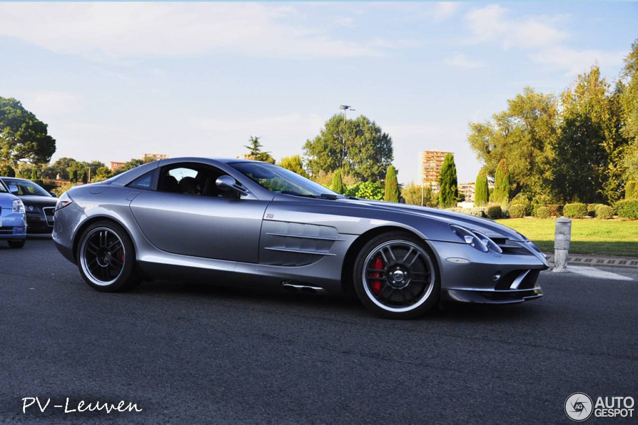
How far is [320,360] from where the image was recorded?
354 centimetres

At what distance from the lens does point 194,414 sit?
2637 millimetres

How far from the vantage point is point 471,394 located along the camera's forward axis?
2955mm

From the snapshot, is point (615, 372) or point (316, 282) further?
point (316, 282)

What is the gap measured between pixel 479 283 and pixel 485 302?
0.18m

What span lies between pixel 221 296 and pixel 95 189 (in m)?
1.78

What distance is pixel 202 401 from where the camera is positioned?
2801mm

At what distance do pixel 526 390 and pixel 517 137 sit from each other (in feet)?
178

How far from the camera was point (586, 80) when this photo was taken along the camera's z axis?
131 ft

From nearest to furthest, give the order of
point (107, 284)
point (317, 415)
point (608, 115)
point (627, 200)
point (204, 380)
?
point (317, 415), point (204, 380), point (107, 284), point (627, 200), point (608, 115)

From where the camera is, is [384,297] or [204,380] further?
[384,297]

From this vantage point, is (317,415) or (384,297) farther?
(384,297)

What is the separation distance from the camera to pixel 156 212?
5555mm

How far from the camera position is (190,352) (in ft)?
12.0

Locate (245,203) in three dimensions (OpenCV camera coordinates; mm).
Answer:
(-673, -87, 5207)

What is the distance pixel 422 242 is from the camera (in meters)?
4.67

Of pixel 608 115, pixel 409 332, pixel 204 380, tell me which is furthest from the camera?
pixel 608 115

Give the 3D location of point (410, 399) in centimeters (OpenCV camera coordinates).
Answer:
(46, 95, 287)

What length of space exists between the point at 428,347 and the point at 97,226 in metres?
3.70

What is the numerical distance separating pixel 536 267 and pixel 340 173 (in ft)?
124

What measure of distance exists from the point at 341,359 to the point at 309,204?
70.4 inches

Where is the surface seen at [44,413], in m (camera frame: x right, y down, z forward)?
(-1.28, 0.94, 2.63)

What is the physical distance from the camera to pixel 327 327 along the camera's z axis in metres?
4.44
